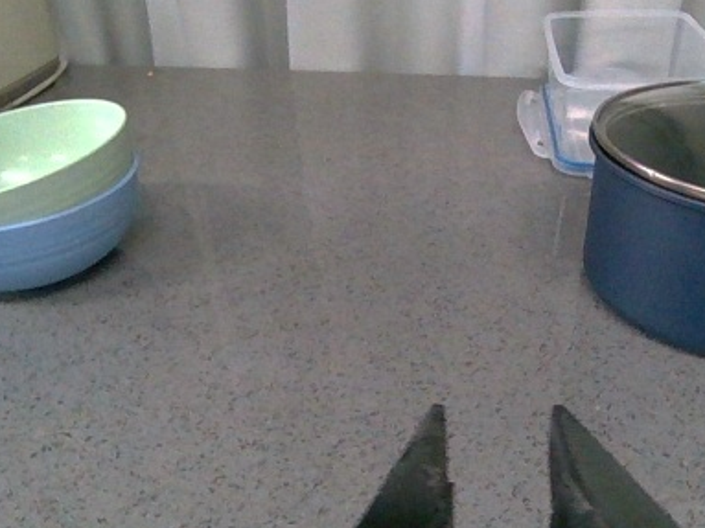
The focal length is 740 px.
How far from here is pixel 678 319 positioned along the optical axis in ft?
1.113

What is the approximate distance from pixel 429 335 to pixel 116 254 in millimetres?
207

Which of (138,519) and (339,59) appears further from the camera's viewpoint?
(339,59)

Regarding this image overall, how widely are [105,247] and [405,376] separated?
18.9 cm

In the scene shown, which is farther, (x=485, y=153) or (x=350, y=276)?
(x=485, y=153)

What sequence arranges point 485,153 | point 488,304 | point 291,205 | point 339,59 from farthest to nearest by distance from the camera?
point 339,59 > point 485,153 > point 291,205 > point 488,304

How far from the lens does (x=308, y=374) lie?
0.349 meters

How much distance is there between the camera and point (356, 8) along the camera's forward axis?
0.740 m

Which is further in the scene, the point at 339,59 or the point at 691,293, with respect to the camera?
the point at 339,59

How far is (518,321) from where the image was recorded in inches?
14.80

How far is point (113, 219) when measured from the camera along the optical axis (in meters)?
0.411

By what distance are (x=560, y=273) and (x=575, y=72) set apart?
0.375 metres

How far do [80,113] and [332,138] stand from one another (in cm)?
20.9

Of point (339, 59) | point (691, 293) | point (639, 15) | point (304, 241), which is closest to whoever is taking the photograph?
point (691, 293)

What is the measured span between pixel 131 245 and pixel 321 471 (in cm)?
23.1

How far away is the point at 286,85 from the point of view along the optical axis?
735mm

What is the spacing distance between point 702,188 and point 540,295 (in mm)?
116

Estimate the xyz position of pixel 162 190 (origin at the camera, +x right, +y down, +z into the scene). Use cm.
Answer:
(-13.4, -5.3, 53.7)

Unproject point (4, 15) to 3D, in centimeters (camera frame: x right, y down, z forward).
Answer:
(-30.9, -22.2, 67.8)

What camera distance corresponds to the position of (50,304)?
1.362ft

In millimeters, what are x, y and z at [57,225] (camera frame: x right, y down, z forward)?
(-147, -20, 382)

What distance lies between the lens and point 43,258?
390 millimetres

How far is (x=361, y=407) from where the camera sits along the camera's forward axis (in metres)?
0.328
